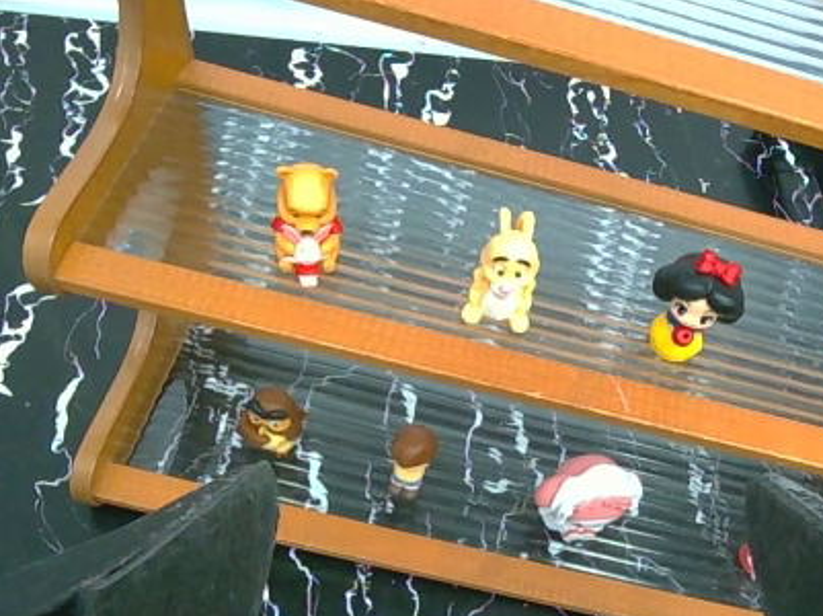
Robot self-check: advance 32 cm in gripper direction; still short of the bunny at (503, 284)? no
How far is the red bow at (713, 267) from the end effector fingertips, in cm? 20.6 cm
